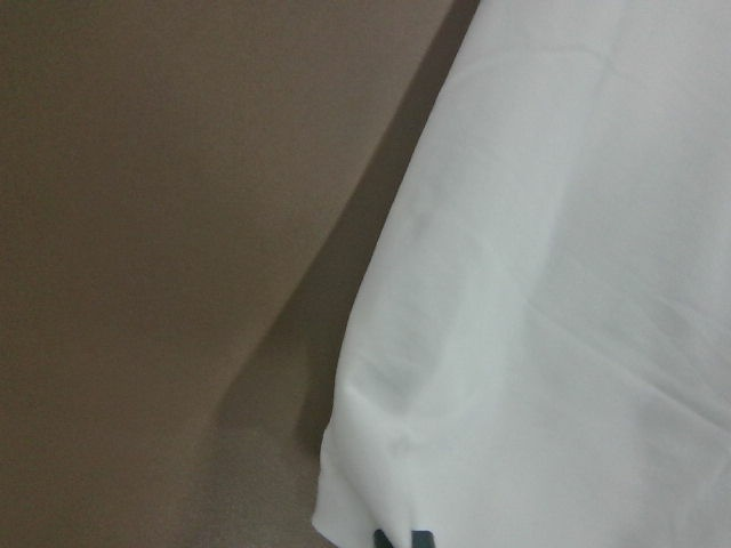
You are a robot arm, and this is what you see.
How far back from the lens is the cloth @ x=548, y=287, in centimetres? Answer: The estimated depth of the cloth @ x=548, y=287 from the camera is 21.0 cm.
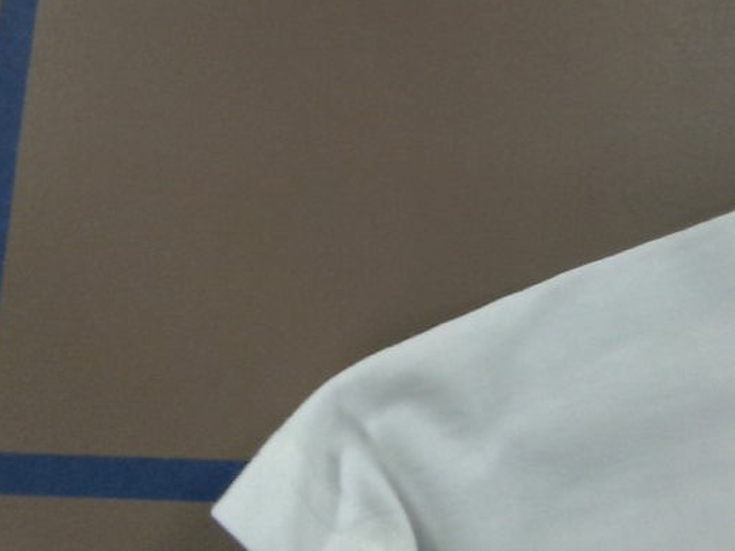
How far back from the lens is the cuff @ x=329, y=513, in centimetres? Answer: The estimated depth of the cuff @ x=329, y=513 from the camera is 16.0 cm.
